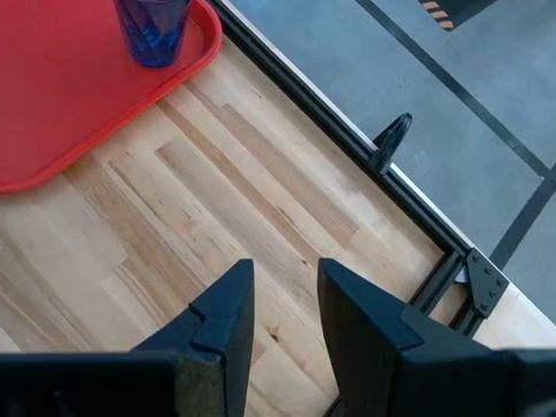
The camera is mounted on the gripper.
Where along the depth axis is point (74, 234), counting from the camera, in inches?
about 14.7in

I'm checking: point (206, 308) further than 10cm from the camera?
no

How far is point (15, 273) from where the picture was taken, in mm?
about 349mm

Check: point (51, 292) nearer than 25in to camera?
yes

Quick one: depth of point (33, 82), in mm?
about 408mm

